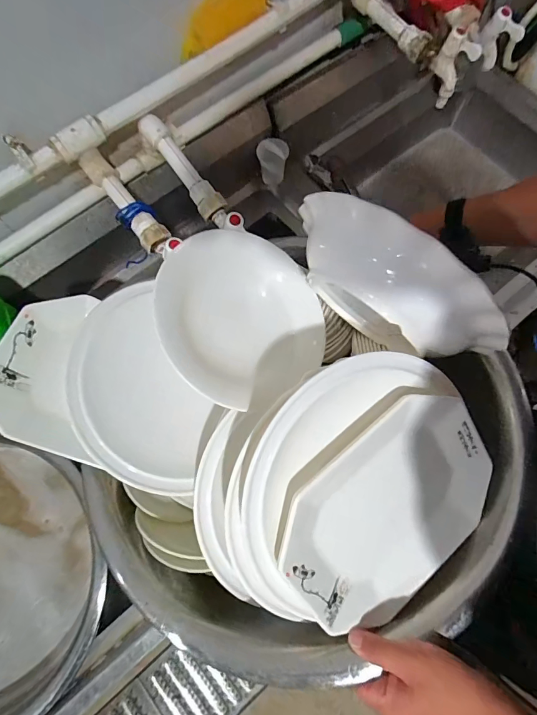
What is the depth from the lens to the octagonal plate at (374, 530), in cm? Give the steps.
Opposite edges: (301, 596), (473, 424)
Actual size across the view ≈ 26.5 cm
Apparent size = √((473 − 301)² + (596 − 424)²) = 243 px
Focal length ≈ 370 px
Depth = focal length × actual size ÷ apparent size = 370 × 26.5 ÷ 243 = 40.3 cm
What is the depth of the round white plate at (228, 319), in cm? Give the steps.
Opposite edges: (241, 231), (241, 411)
Actual size across the view ≈ 23.3 cm
Apparent size = 411 − 231 = 180 px
Depth = focal length × actual size ÷ apparent size = 370 × 23.3 ÷ 180 = 47.9 cm
